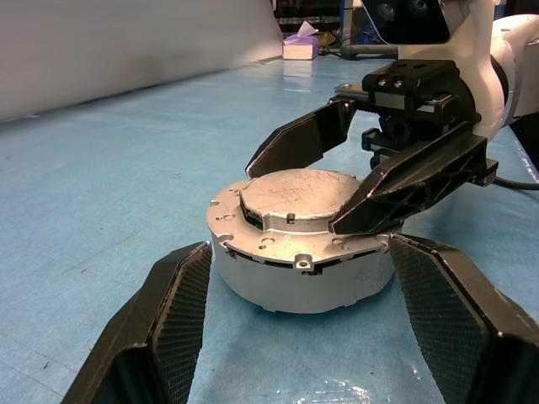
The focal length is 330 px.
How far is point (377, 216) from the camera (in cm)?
13.1
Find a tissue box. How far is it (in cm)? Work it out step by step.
Location: (301, 46)
Endpoints: (284, 40), (317, 40)
Size in pixels = 317 - 284 = 33 px
Real size: about 10.3 cm
Distance from the camera = focal length * real size / size in pixels = 330 * 10.3 / 33 = 103.0 cm
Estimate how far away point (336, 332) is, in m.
0.144
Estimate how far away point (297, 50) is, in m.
0.995
